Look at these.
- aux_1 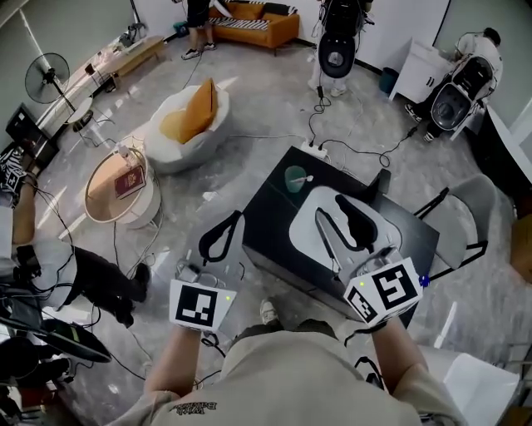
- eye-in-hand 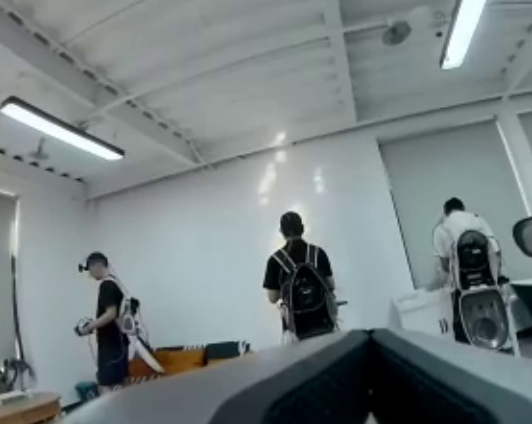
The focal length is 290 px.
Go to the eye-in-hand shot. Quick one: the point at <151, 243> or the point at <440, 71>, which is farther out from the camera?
point at <151, 243>
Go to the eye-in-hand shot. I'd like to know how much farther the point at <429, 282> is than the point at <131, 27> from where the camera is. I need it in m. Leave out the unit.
0.93
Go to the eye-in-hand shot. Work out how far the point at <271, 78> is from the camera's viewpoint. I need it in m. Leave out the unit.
2.26
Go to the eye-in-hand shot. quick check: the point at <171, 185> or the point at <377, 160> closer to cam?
point at <377, 160>
